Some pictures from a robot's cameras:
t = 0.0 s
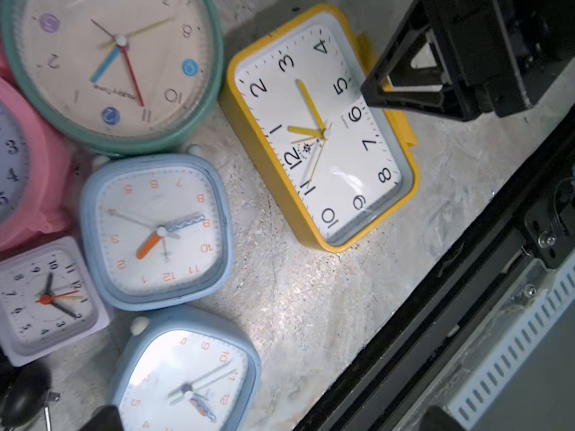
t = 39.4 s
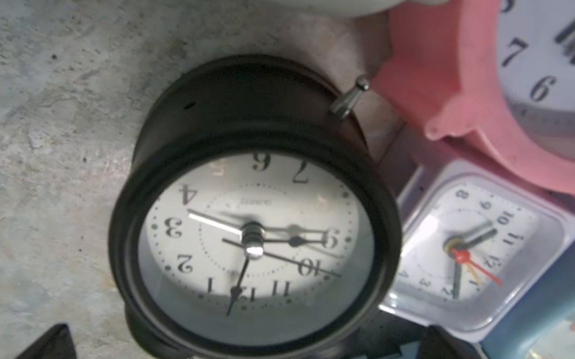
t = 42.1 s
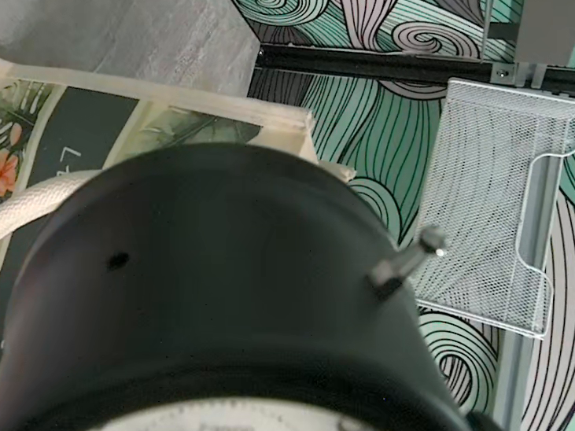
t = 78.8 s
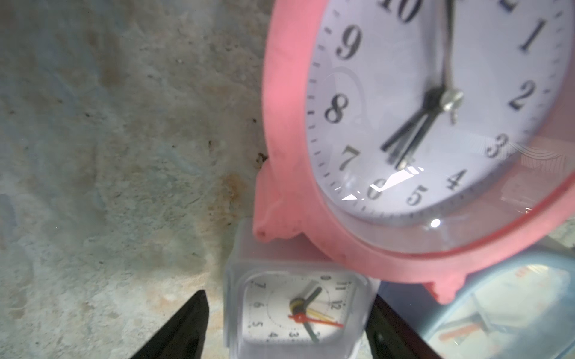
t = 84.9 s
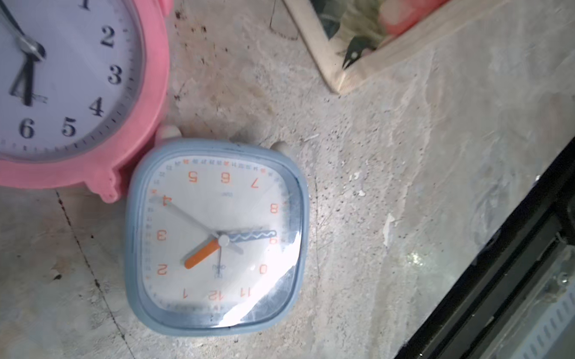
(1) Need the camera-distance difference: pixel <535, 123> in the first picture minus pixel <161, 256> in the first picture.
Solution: approx. 12.1 cm
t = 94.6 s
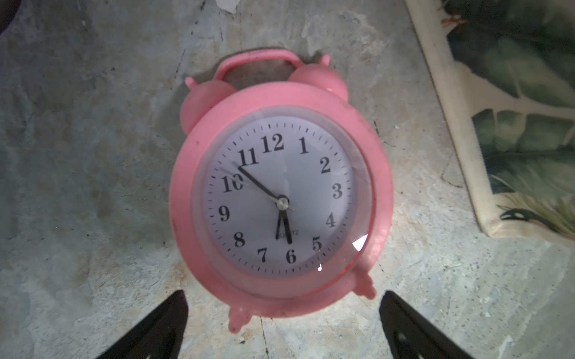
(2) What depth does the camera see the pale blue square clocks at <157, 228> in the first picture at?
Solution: approx. 21.7 cm
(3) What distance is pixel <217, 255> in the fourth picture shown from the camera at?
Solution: approx. 10.6 cm
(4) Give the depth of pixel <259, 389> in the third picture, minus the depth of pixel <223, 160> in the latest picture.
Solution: -3.0 cm
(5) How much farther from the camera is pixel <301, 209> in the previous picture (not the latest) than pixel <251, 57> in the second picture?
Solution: 4.0 cm
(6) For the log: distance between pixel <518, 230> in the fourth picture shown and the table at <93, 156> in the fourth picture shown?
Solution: approx. 15.5 cm
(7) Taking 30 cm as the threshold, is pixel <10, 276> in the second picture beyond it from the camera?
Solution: no
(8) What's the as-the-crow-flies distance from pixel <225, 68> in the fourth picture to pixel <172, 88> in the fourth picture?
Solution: approx. 2.1 cm
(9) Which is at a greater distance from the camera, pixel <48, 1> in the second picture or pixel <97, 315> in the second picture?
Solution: pixel <97, 315> in the second picture
